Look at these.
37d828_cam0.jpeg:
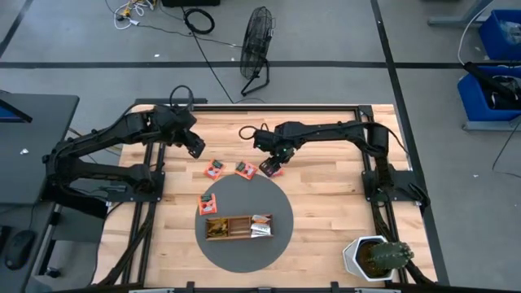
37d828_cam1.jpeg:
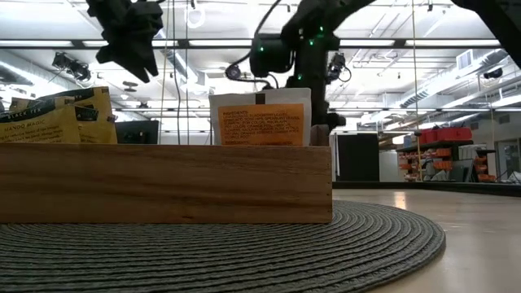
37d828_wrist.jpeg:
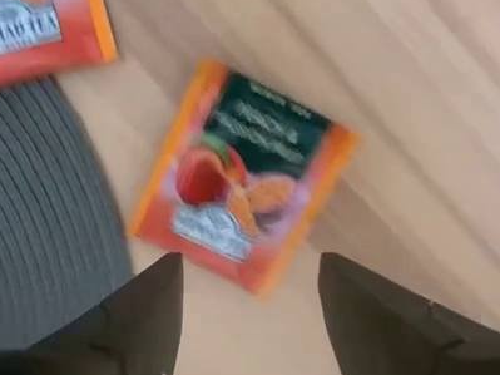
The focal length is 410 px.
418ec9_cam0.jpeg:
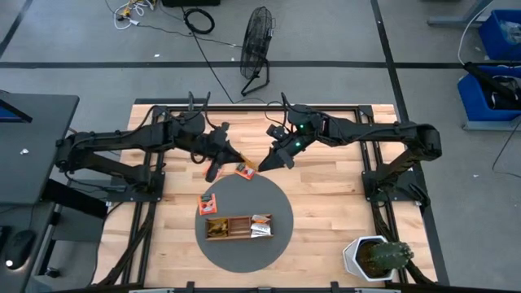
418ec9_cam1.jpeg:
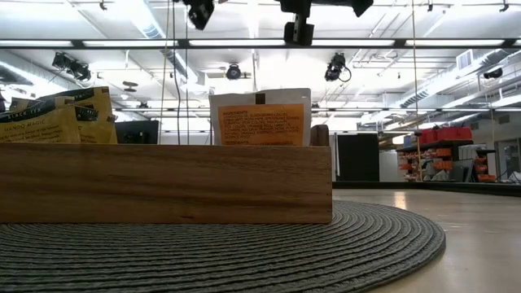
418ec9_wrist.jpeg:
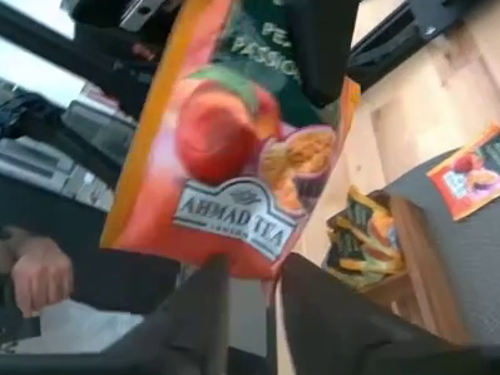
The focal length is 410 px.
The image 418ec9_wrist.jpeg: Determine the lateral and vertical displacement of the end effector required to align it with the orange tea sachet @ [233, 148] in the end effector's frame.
To point right at the orange tea sachet @ [233, 148], I need to shift 6mm left and 32mm up.

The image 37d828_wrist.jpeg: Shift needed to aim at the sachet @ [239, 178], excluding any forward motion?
The horizontal and vertical correction to target the sachet @ [239, 178] is 2mm left and 9mm up.

